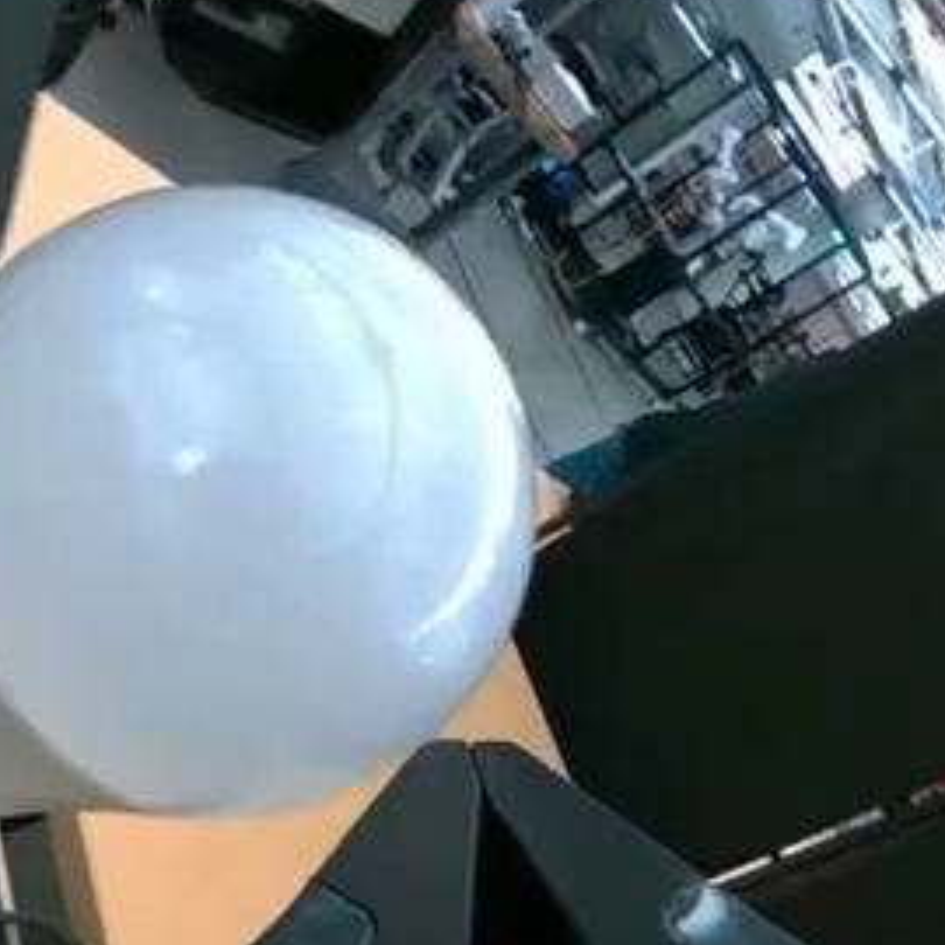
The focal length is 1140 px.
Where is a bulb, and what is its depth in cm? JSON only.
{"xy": [159, 607], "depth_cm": 8.9}
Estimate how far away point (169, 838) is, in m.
0.669
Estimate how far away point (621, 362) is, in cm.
549.0
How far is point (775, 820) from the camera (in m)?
1.150
